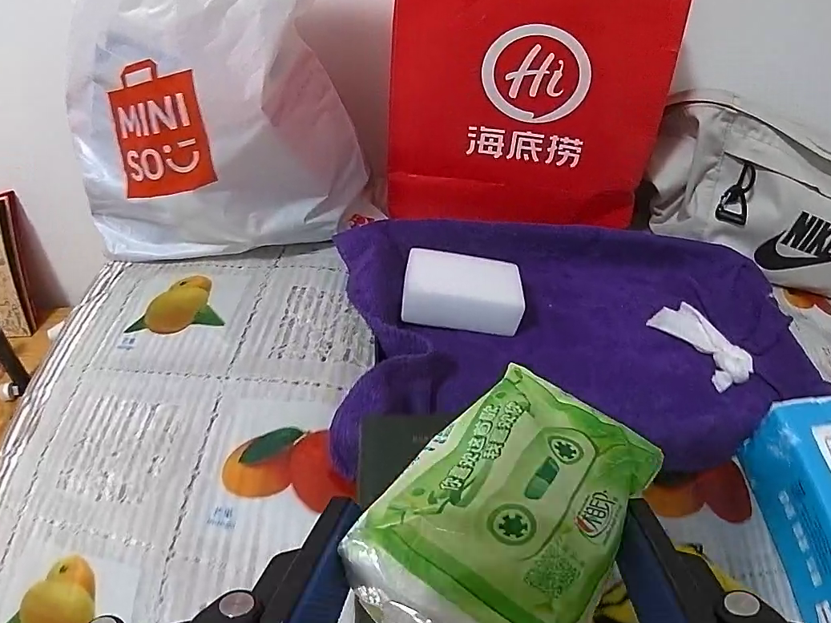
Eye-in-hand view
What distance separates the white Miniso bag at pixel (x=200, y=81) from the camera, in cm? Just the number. 23.0
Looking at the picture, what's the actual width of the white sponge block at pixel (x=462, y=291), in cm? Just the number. 5.5
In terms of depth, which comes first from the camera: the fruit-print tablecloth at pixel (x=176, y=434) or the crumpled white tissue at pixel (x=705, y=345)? fruit-print tablecloth
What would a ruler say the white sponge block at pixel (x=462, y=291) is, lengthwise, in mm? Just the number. 82
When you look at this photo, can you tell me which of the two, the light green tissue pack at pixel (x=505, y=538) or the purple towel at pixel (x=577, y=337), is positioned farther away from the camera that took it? purple towel
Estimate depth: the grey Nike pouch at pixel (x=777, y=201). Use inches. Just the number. 15.8
